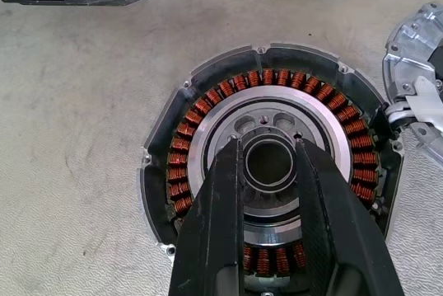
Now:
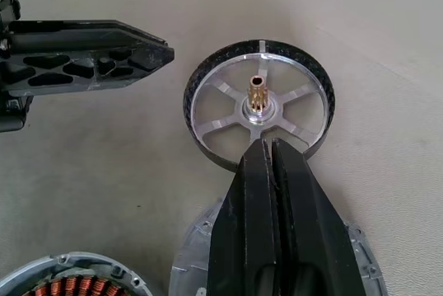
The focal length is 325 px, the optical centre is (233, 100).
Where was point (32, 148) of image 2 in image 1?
out of view
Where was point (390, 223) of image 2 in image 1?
out of view
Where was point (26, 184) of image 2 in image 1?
[195, 13]
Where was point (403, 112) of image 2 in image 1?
out of view
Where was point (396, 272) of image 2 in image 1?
out of view
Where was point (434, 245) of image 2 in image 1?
out of view
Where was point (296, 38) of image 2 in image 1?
out of view
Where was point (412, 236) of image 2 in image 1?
out of view
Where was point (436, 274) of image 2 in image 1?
out of view
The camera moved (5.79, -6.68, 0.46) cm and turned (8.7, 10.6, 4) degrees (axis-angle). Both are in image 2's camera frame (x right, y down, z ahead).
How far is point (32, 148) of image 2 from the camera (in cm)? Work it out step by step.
Same point in image 1: out of view, so can't triangulate
Depth by eye ≈ 19.5 cm
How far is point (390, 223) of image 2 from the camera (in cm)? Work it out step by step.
Same point in image 1: out of view, so can't triangulate
Depth by eye ≈ 15.5 cm
